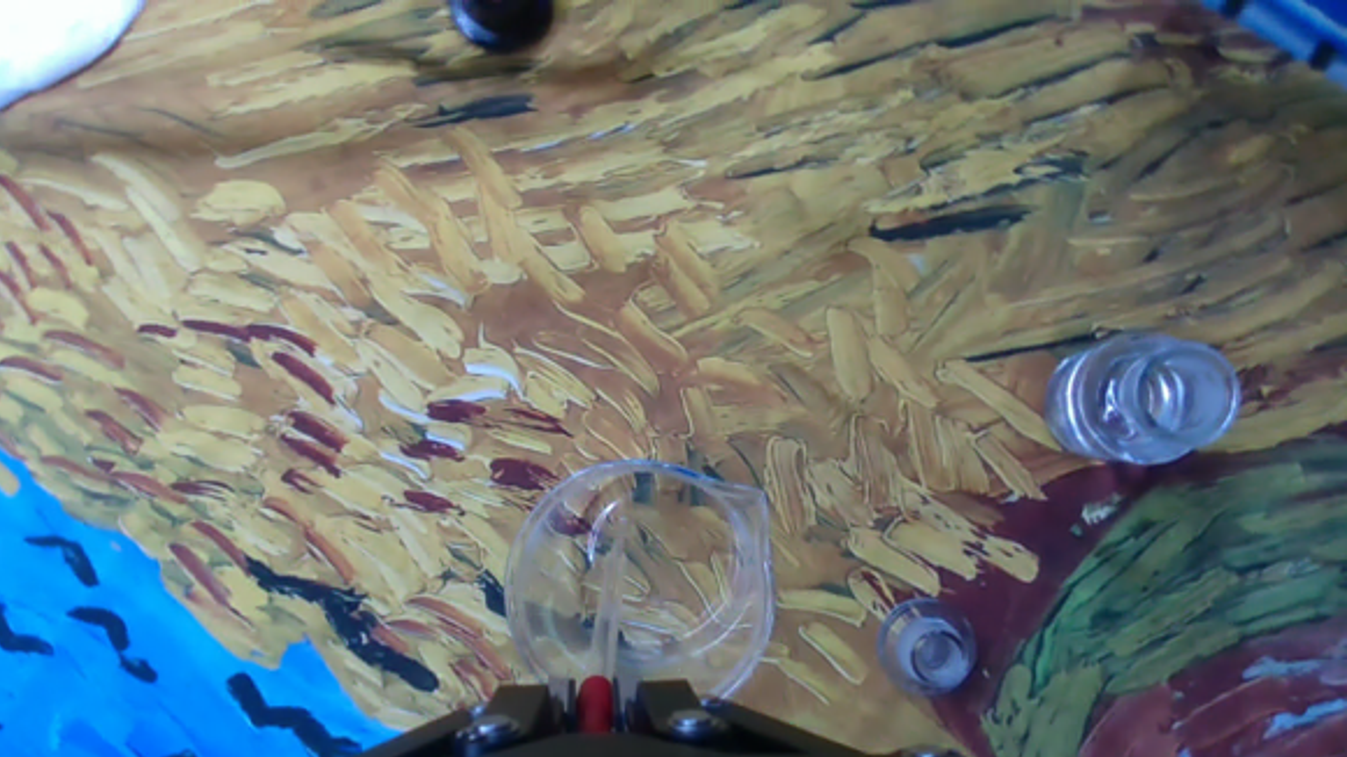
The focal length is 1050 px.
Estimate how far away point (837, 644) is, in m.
0.427
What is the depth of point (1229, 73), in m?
0.420
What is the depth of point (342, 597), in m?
0.447
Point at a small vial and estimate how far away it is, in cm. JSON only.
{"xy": [1143, 393], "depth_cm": 35.6}
